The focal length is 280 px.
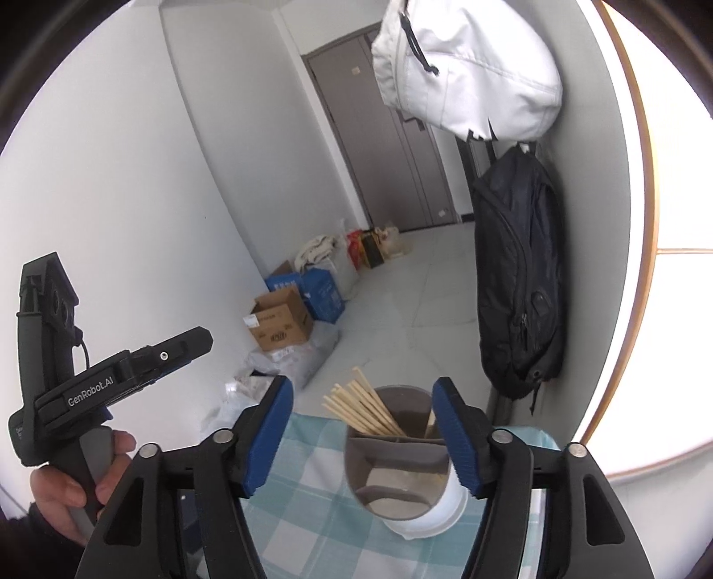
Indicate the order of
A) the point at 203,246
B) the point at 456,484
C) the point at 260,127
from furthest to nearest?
the point at 260,127 > the point at 203,246 > the point at 456,484

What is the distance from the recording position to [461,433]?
0.083m

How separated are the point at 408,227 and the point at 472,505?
253.7 cm

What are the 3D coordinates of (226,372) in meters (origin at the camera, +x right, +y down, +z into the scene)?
(-0.659, 0.301, 1.169)

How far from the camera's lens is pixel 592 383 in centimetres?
25.4

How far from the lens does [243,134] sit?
1.314m

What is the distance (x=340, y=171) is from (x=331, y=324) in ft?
5.402

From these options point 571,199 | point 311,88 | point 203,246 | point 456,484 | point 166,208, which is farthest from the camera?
point 311,88

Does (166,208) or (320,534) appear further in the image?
(166,208)

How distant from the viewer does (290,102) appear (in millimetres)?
1703

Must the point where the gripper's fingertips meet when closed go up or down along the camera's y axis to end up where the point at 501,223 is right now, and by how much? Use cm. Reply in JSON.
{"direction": "up", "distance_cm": 15.5}

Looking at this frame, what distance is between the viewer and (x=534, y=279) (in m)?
0.338

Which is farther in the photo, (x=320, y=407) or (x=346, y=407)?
(x=320, y=407)

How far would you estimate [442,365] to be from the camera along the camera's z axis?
104.6 centimetres

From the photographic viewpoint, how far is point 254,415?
8.9 cm

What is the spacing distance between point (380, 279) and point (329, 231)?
0.633 metres

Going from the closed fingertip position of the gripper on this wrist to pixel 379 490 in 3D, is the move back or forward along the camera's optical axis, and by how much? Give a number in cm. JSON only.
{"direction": "forward", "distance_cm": 10.3}

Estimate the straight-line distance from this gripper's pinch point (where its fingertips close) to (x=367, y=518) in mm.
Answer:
294

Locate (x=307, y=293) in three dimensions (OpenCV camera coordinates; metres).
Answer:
(-0.293, -0.081, 1.398)

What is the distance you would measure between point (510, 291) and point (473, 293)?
107.2cm

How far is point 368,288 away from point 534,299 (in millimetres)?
1469

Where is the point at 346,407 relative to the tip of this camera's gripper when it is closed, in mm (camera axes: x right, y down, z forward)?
(-18, 60, 128)

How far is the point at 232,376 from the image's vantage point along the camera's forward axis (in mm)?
1198

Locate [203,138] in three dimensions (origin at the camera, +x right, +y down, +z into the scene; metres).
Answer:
(-0.856, -0.913, 1.067)

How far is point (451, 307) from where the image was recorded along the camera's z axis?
1343mm

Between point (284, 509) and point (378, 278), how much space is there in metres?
1.651

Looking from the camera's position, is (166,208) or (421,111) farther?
(166,208)
